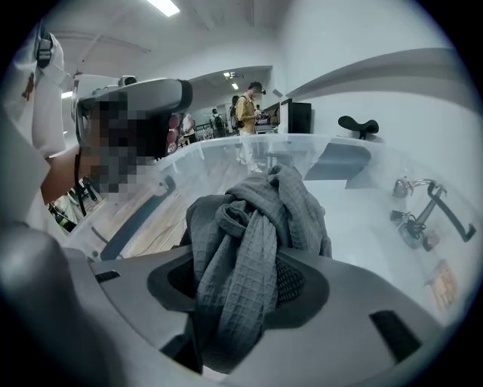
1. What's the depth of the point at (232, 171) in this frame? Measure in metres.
about 0.278 metres
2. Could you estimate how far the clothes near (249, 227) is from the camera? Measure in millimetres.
about 85 millimetres
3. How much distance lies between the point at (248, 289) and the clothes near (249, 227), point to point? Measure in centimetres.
about 4.6 centimetres
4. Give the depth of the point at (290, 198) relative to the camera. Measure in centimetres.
about 9.6 centimetres
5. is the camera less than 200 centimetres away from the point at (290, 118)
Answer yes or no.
yes
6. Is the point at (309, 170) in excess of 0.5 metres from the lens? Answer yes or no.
no
